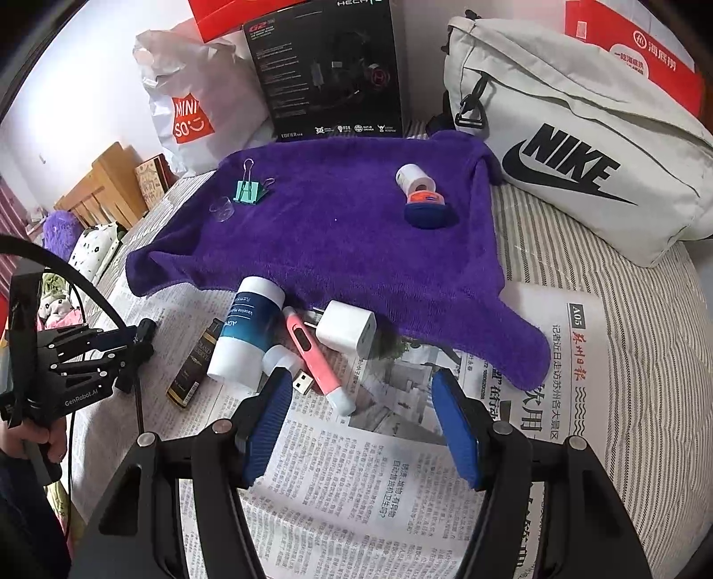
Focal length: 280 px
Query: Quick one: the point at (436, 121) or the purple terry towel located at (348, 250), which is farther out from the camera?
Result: the point at (436, 121)
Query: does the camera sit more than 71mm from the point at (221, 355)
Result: yes
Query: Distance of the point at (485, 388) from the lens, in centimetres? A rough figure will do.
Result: ~15cm
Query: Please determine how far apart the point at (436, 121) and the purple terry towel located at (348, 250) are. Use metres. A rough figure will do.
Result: ~0.28m
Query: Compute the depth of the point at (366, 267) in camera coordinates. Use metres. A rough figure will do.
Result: ~0.21m
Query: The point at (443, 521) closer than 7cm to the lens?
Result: no
